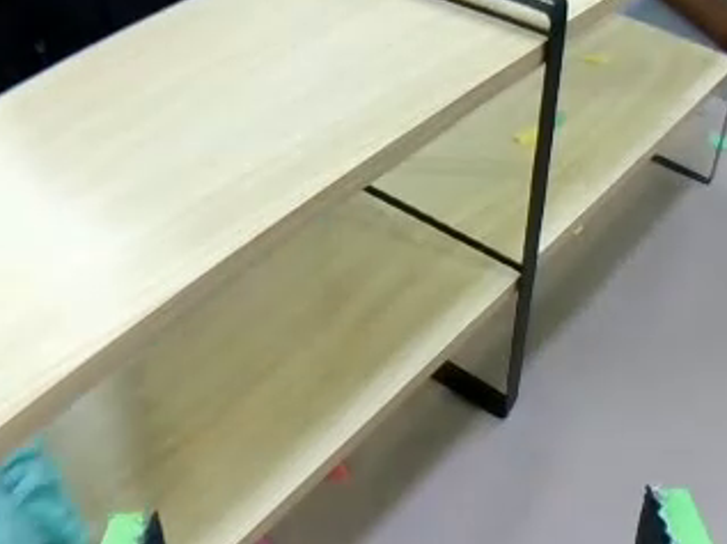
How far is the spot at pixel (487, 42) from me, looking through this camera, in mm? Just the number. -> 421
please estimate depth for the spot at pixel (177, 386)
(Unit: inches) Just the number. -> 19.6
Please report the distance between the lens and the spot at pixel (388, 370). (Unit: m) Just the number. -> 0.501
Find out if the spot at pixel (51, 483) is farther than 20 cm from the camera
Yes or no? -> Yes
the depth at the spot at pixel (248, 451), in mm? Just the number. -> 464
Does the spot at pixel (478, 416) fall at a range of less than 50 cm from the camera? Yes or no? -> No
